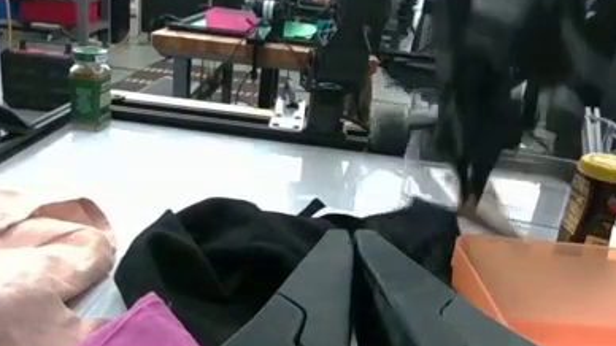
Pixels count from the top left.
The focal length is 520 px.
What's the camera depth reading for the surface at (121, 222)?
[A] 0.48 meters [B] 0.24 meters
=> [A] 0.48 meters
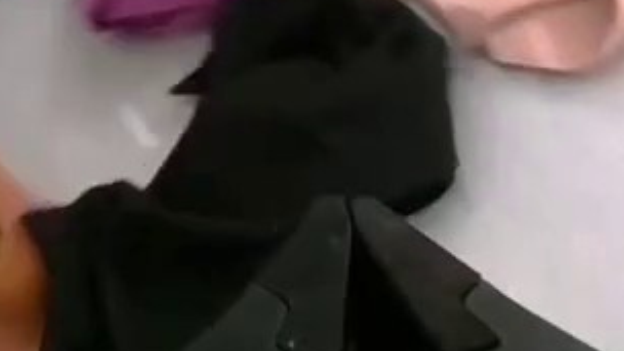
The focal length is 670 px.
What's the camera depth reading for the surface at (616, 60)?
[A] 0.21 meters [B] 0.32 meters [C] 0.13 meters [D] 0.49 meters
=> [B] 0.32 meters
